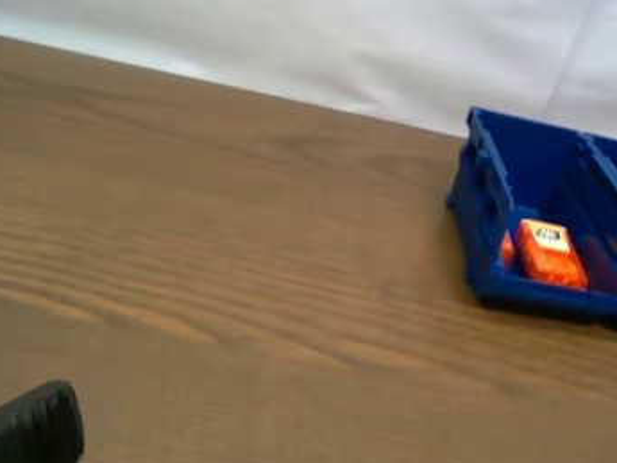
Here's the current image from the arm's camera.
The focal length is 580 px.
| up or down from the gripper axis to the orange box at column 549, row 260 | Down. |
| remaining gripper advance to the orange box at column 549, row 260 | 28 centimeters. |
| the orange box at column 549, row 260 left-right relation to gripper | Right. |
